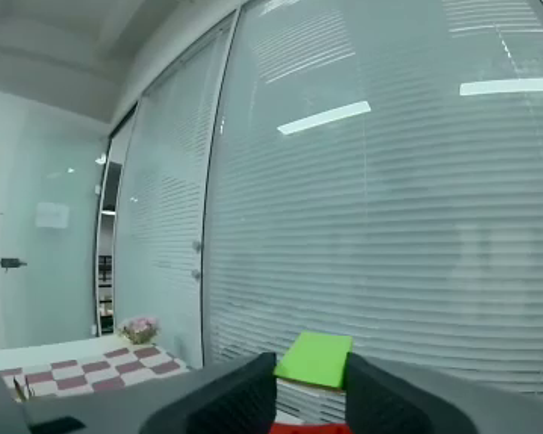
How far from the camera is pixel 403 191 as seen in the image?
1.317ft

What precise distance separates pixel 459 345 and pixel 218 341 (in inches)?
26.24

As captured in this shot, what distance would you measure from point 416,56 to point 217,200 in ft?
2.287

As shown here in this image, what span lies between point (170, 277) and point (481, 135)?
42.47 inches

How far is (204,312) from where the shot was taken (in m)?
0.721

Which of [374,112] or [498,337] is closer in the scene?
[498,337]

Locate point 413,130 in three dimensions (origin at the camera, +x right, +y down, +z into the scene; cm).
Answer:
(28.5, -18.7, 40.4)

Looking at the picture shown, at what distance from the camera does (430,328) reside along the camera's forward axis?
1.054 feet

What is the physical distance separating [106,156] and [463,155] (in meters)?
2.853

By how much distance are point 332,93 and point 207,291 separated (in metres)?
0.699

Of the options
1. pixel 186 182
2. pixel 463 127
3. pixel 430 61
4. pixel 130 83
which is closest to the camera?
pixel 463 127

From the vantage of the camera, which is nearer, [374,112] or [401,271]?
[401,271]

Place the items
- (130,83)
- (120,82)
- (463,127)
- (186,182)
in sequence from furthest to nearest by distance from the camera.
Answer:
(120,82) > (130,83) > (186,182) > (463,127)

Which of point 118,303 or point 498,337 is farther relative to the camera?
point 118,303

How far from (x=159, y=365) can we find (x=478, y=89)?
3.480 feet

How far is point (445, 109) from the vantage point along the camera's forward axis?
14.38 inches

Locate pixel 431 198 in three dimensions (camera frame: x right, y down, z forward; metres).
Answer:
(0.297, -0.041, 0.364)

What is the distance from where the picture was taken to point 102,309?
2088 mm

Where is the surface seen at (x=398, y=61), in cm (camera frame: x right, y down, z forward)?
(28.5, -38.3, 44.3)

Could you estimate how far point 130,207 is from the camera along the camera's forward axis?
51.33 inches

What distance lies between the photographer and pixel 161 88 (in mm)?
1400

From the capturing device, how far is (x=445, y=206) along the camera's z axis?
346 mm

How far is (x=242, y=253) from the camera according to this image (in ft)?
2.143
